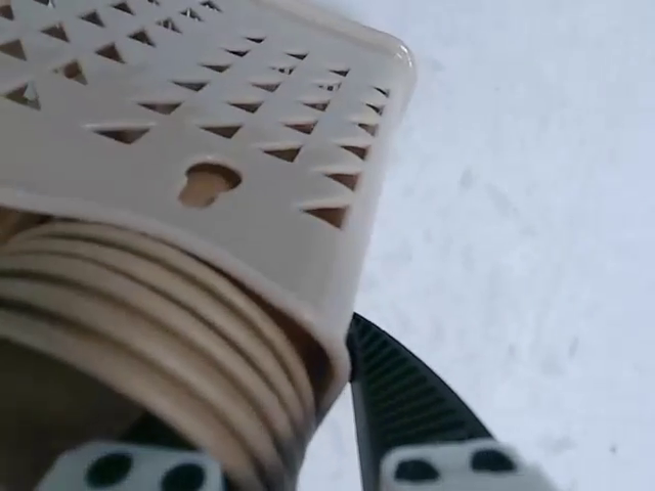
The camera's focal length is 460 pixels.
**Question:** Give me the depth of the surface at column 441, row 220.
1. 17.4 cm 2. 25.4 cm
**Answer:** 2

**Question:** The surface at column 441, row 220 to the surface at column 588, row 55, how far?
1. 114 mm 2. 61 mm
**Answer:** 1

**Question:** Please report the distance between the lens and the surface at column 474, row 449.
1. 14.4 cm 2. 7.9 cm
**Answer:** 2

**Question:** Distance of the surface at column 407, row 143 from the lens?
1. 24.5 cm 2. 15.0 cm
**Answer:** 1

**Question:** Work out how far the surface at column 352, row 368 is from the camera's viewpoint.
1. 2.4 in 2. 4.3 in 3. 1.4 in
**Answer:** 2

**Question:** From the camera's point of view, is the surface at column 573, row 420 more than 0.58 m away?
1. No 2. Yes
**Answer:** 1

